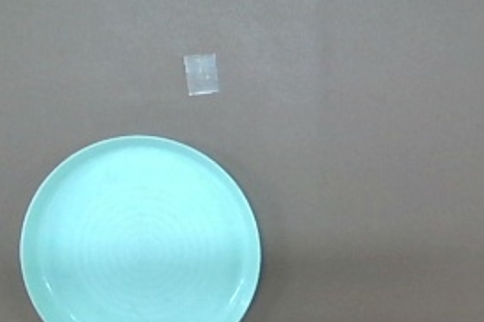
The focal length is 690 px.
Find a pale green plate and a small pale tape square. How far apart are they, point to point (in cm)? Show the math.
Pale green plate: at (142, 243), depth ~ 54.5 cm
Small pale tape square: at (200, 68), depth ~ 52.8 cm
Gap in the image plane ~ 14.4 cm
Depth gap = 54.5 - 52.8 = 1.7 cm
Distance = sqrt(gap in the image plane**2 + depth gap**2) = sqrt(14.4**2 + 1.7**2) = 14.5 cm
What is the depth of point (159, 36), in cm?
52.3
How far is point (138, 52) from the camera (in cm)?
52.4
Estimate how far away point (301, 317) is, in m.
0.560
